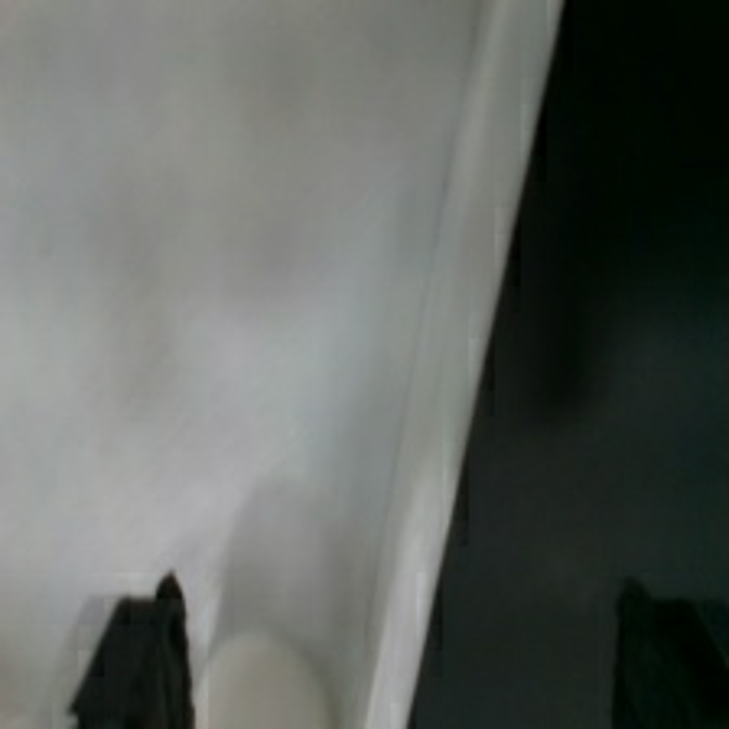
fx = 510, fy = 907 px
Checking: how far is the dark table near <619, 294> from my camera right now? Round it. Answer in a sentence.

The camera is separated from the dark table near <619, 294> by 10 centimetres.

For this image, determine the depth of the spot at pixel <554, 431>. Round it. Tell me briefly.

The depth of the spot at pixel <554, 431> is 11 centimetres.

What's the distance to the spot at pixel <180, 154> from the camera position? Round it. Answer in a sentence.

The z-distance from the camera to the spot at pixel <180, 154> is 10 centimetres.

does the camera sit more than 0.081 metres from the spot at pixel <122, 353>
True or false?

True.

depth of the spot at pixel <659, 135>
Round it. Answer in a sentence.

From where the picture was taken, the spot at pixel <659, 135> is about 9 centimetres away.

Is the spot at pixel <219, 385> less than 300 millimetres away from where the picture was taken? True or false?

True.

